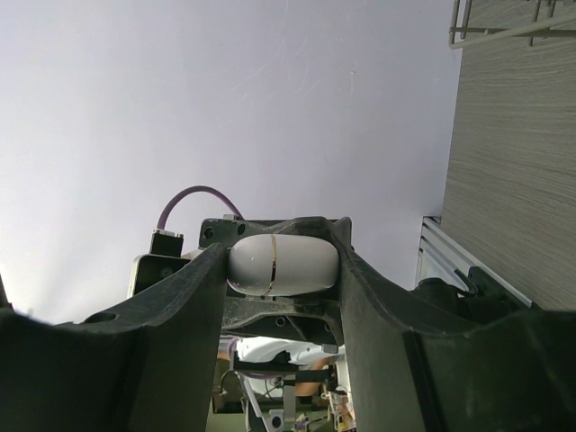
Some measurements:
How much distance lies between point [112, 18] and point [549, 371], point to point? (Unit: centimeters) 75.8
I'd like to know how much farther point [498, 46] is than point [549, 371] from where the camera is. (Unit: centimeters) 45.9
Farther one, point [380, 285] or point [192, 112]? point [192, 112]
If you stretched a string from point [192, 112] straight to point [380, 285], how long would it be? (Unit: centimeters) 64.2
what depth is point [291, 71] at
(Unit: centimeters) 65.4
